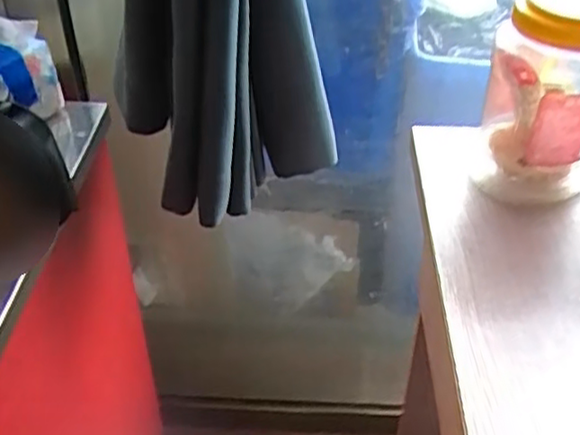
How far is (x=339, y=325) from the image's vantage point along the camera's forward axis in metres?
1.408

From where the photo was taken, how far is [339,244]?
1.303 meters

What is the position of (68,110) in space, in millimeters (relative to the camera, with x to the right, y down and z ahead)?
(-264, -129, 863)

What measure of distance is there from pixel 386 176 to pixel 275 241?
247 mm

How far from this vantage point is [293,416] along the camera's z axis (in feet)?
4.278

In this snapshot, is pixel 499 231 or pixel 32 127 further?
pixel 32 127

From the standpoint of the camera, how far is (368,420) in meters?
1.282

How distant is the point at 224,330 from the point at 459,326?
104.9 cm

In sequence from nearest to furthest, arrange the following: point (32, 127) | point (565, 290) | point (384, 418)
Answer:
1. point (565, 290)
2. point (32, 127)
3. point (384, 418)

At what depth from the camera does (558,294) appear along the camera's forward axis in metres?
0.498

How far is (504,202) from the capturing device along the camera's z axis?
56.9 cm

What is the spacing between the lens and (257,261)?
1.363 metres

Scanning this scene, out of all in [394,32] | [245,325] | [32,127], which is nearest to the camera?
[32,127]

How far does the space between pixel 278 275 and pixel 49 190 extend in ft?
2.586

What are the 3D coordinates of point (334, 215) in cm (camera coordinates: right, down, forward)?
(8.7, -0.5, 132.7)

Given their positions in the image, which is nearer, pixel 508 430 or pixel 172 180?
pixel 508 430

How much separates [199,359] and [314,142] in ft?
3.098

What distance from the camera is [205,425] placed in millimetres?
1337

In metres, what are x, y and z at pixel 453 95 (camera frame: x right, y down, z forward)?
(0.261, -0.195, 1.085)

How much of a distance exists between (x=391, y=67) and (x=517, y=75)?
559 mm

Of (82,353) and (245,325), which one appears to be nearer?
(82,353)

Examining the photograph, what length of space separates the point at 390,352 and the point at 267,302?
266 mm

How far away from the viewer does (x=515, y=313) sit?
0.485 meters
